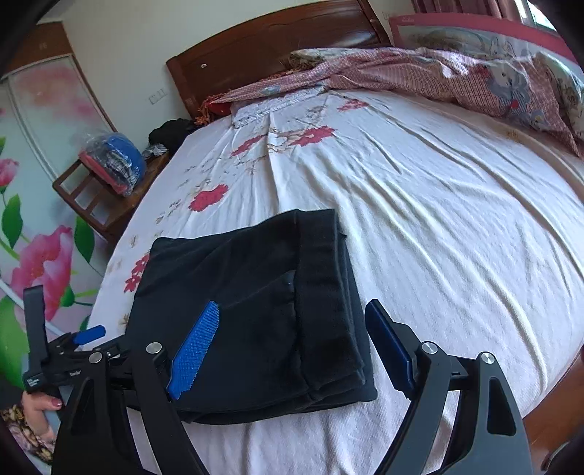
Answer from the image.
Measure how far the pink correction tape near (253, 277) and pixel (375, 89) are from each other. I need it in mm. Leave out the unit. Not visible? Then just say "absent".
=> absent
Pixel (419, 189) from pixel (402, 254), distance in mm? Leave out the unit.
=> 115
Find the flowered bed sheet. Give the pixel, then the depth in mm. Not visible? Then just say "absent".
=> (438, 227), 223 millimetres
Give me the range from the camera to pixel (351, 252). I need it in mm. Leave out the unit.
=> 245
